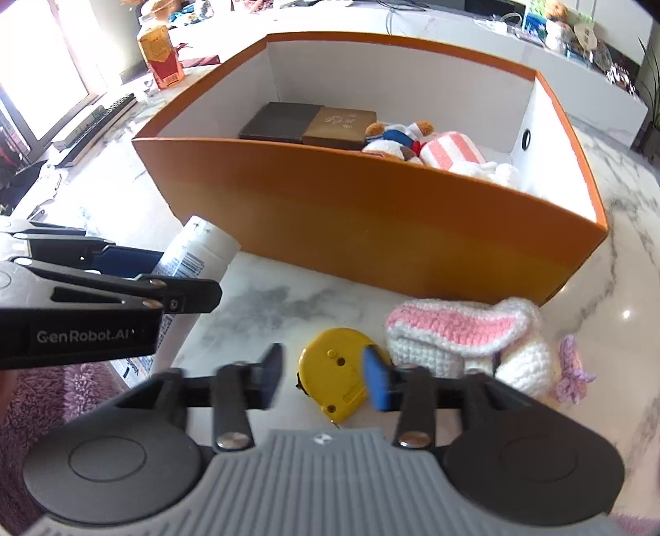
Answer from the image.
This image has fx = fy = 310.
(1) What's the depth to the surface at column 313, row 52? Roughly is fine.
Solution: 27 cm
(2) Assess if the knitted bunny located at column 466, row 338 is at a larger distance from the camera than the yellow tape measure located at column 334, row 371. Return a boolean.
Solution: false
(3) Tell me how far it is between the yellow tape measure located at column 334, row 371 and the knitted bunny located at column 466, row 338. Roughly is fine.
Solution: 7 cm
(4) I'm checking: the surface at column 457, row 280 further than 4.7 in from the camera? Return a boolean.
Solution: true
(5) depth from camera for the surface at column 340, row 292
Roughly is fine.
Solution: 23 cm
